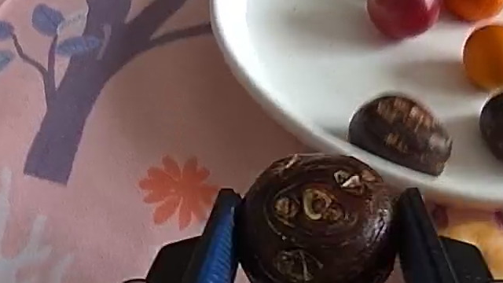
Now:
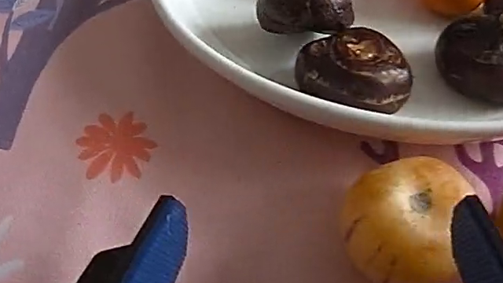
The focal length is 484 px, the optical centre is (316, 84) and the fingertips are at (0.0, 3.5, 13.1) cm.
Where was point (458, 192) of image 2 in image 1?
out of view
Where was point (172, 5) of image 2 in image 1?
[237, 50]
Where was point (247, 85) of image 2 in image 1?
[308, 139]
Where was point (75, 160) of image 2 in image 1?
[139, 203]
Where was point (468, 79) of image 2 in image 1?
out of view
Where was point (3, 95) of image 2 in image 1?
[54, 125]
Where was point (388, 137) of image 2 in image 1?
[437, 200]
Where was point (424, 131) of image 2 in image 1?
[469, 196]
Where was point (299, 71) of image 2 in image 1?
[355, 130]
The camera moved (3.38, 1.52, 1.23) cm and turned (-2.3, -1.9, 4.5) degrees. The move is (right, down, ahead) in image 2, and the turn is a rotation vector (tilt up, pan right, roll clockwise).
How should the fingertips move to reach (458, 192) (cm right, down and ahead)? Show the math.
Match in image 1: out of view, so can't triangulate
Depth: about 14.1 cm
Right of the camera: about 4.3 cm
Down from the camera: about 3.3 cm
Offset = (right, down, depth) - fingertips = (4.3, 3.3, 14.1) - (0.0, 3.5, 13.1) = (4.3, -0.2, 1.0) cm
Between the fingers? maybe
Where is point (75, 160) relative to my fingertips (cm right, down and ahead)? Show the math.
Match in image 1: (139, 203)
Lens distortion: too large to triangulate
Depth: about 17.3 cm
Right of the camera: about -9.6 cm
Down from the camera: about 3.0 cm
Offset = (right, down, depth) - fingertips = (-9.6, 3.0, 17.3) - (0.0, 3.5, 13.1) = (-9.6, -0.5, 4.2) cm
Between the fingers? no
